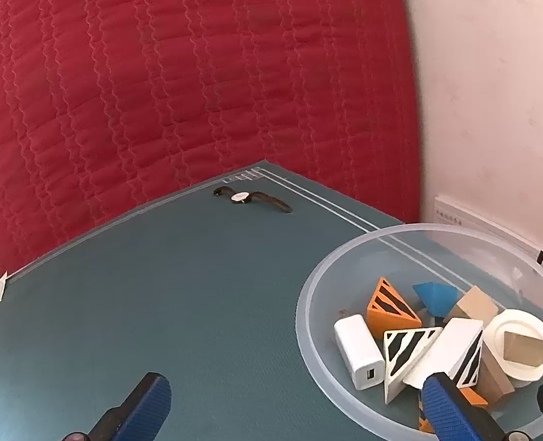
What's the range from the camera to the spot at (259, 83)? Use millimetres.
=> About 631 millimetres.
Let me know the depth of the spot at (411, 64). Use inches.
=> About 29.8 inches.
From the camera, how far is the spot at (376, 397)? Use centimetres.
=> About 16.3 centimetres.
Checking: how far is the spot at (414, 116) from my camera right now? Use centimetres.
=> About 81.5 centimetres.
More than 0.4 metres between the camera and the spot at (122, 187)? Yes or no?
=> Yes.
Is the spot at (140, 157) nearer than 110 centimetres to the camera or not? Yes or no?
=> Yes.
